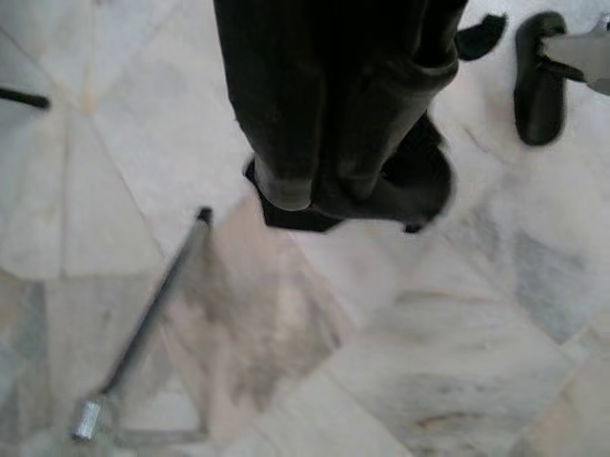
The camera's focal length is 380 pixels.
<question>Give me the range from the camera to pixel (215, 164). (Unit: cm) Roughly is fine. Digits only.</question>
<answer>64</answer>
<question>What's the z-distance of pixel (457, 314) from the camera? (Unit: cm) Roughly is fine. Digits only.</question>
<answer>61</answer>
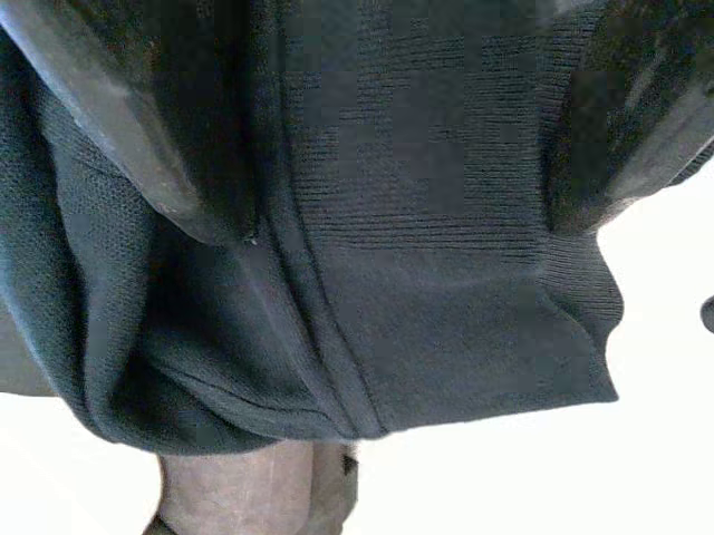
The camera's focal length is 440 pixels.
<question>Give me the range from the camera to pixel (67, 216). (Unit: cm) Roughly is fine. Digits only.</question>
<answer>9</answer>
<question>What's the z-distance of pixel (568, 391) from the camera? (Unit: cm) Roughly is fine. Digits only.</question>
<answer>12</answer>
